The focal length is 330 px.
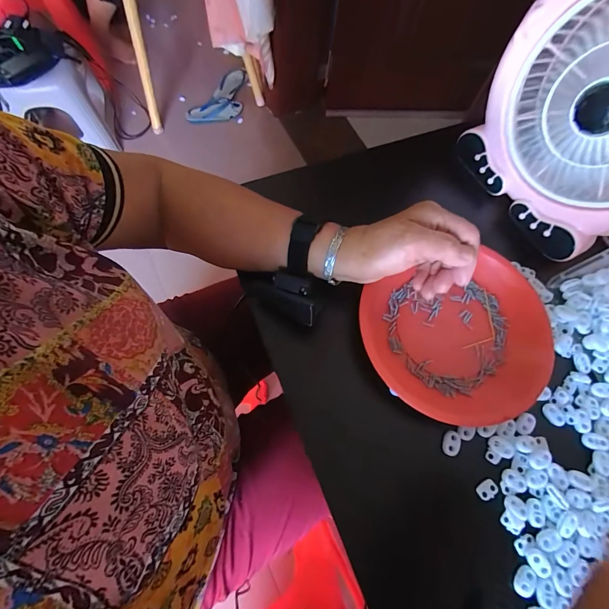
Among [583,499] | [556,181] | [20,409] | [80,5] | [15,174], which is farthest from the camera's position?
[80,5]

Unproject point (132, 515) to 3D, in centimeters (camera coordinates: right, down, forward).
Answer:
(-10.2, 12.5, 19.5)

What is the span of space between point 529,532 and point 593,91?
0.399m

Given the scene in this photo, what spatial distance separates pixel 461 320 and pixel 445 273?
0.300 ft

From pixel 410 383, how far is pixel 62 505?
27.8 centimetres

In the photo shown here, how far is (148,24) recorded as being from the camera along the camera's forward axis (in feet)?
5.266

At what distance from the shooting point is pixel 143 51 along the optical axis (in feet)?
3.699

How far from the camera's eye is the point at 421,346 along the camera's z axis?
13.70 inches

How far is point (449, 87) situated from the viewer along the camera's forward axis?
1451 mm

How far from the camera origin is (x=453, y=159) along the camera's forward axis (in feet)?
1.412

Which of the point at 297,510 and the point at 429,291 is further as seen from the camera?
the point at 297,510

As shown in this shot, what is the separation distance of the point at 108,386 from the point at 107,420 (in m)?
0.022

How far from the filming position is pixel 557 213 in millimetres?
370

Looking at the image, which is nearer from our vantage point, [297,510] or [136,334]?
[136,334]

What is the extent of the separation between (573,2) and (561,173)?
15.5cm

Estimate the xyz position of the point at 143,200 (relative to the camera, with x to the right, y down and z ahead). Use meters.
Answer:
(-0.156, -0.101, 0.319)

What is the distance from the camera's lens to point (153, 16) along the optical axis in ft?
5.328

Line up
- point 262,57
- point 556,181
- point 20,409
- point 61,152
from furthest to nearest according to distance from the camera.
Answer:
point 262,57
point 556,181
point 61,152
point 20,409

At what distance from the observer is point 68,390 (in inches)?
7.73

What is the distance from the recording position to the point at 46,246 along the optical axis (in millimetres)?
221

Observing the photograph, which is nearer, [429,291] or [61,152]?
[61,152]

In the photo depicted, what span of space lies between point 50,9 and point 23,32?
20.4 centimetres

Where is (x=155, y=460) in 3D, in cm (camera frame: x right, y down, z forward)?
(-9.9, 10.4, 22.0)
